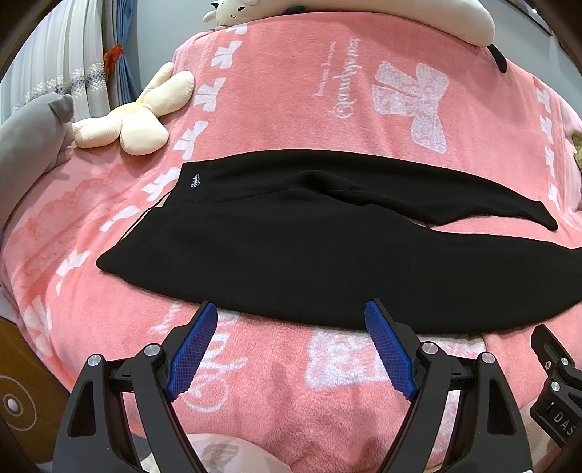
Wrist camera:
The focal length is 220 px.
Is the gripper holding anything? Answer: No, the gripper's jaws are open and nothing is held between them.
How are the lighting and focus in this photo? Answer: The scene is brightly and evenly lit, and the image is mostly sharp.
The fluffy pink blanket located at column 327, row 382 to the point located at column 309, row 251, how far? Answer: around 13.4 centimetres
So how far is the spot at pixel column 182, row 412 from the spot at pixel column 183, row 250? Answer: around 18.0 centimetres
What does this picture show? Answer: A black garment is spread out on a pink patterned blanket on a bed, with plush toys around the edges and dark gripper parts with blue pads in the foreground.
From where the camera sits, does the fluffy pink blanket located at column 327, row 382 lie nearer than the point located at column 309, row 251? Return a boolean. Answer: true
